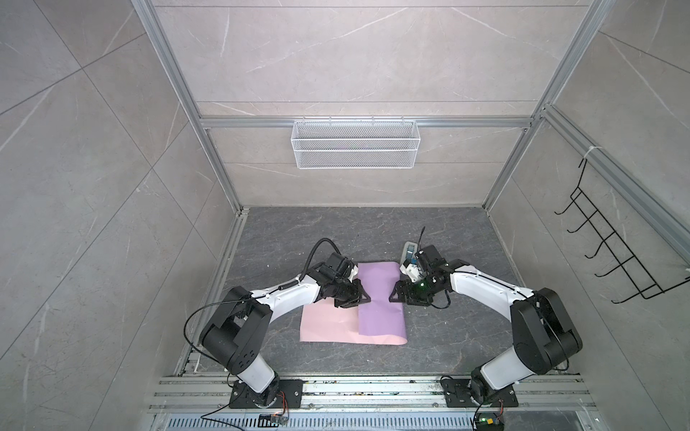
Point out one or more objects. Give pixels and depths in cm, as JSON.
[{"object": "black wire hook rack", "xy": [626, 272], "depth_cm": 64.1}, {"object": "aluminium base rail", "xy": [330, 403], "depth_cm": 74.3}, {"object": "white wire mesh basket", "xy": [314, 149], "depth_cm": 95.2}]
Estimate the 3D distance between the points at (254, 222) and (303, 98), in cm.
57.3
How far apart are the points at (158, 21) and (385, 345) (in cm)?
114.4
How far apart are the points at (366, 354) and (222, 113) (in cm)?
95.0
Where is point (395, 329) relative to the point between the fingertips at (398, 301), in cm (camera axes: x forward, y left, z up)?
-7.7, 2.3, -6.7
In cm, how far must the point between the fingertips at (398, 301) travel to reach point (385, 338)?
12.6
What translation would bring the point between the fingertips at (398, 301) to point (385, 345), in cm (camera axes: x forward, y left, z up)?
-3.9, 5.1, -13.1
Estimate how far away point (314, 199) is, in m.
1.244
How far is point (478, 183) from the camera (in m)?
1.175
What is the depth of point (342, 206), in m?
1.235
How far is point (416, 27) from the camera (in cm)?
73.0
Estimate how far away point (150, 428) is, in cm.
71.4
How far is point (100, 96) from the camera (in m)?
0.589
